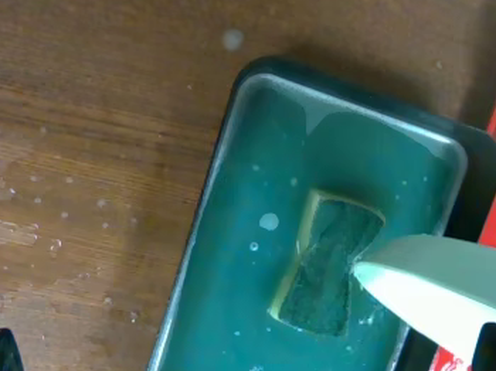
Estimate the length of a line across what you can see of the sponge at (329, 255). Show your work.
True size ≈ 9.2 cm
Edges: (304, 329), (349, 200)
Size in the image = √((349 − 304)² + (329 − 200)²) = 137 px
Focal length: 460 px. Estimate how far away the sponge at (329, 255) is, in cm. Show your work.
Depth = focal length × true size ÷ size in the image = 460 × 9.2 ÷ 137 = 30.9 cm
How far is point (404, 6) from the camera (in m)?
0.327
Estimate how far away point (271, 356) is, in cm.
33.3
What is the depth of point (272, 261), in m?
0.325
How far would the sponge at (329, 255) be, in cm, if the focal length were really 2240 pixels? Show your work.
Depth = focal length × true size ÷ size in the image = 2240 × 9.2 ÷ 137 = 150.4 cm
